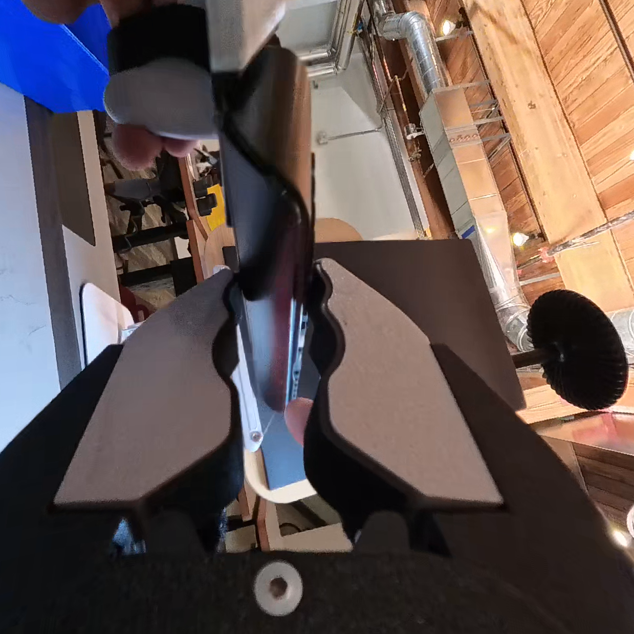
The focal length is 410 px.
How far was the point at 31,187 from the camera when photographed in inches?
14.69

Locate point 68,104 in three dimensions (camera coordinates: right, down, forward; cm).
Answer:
(-28.6, -24.3, 43.0)

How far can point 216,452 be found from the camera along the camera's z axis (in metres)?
0.07

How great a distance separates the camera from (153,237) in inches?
78.87

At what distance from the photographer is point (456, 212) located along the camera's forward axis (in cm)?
351.4

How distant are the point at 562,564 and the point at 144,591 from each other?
54 millimetres

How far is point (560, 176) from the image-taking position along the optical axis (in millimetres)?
3174

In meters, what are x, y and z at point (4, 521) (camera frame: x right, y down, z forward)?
(-0.046, 0.030, 0.057)

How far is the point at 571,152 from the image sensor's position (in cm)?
321.8

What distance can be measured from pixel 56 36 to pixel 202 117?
23.5 centimetres

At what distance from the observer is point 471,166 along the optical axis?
335.6 cm

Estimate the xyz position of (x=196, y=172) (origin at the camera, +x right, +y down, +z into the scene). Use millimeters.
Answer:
(-640, -745, 2027)

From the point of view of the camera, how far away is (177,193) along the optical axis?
1797 mm

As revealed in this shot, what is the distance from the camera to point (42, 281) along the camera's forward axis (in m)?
0.36

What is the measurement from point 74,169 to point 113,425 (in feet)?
1.77

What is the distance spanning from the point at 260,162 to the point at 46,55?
35.5cm
